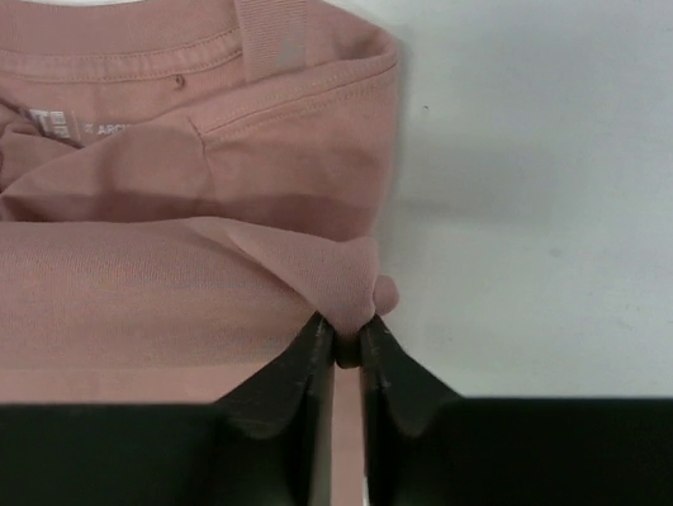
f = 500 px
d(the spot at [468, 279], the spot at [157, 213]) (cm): 13.6
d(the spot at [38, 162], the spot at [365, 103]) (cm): 13.3
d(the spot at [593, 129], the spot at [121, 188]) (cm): 19.2
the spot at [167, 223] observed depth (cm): 15.8
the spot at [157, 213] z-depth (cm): 20.4
